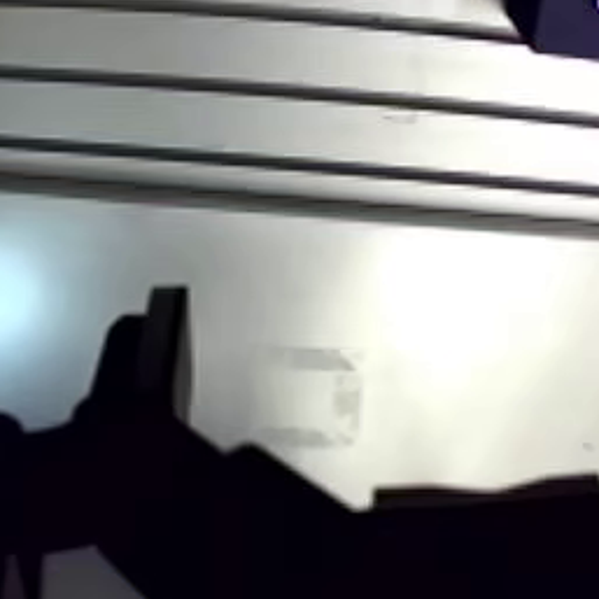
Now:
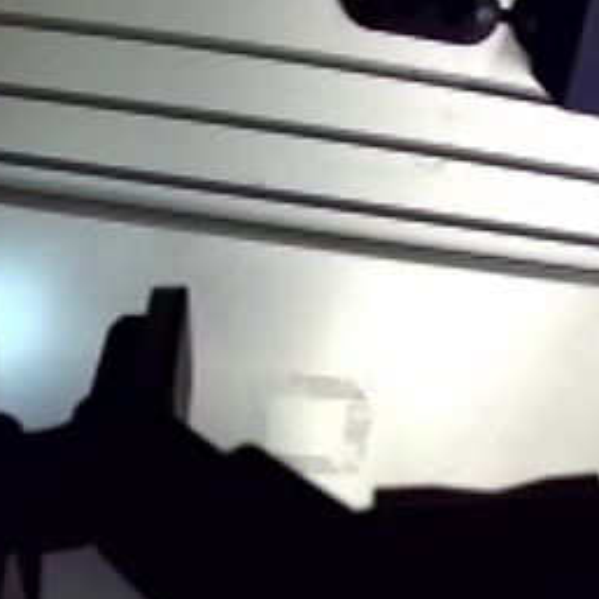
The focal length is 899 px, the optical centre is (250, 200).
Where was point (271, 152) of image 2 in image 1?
[228, 115]
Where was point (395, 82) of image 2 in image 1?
[356, 32]
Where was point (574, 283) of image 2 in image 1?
[572, 237]
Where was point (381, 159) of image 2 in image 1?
[348, 115]
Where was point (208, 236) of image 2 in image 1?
[178, 208]
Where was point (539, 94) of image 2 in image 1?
[513, 34]
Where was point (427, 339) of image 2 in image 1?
[414, 303]
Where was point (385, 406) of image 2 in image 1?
[376, 377]
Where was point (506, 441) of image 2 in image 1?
[511, 406]
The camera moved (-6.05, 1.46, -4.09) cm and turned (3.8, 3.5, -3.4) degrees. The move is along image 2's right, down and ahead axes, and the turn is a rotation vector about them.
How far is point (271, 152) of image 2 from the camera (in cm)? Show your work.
Match in image 1: (228, 115)
Lens distortion: small
Without the rotation = (228, 115) rotated by (-3.8, -3.5, 3.4) degrees = (176, 172)
Disparity in x = 176 − 271 = -95 px
Pixels from centre = 176 − 250 = -74 px
Depth = (focal length × move right − pixels from centre × move ahead) ÷ disparity = (899 × (-6.05) − (-74) × (-4.09)) ÷ (-95) = (-5438.95 − 302.66) ÷ (-95) = -5741.61 ÷ (-95) = 60.4 cm
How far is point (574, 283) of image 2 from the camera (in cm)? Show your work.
Match in image 1: (572, 237)
Lens distortion: too large to triangulate
Depth ≈ 63.0 cm
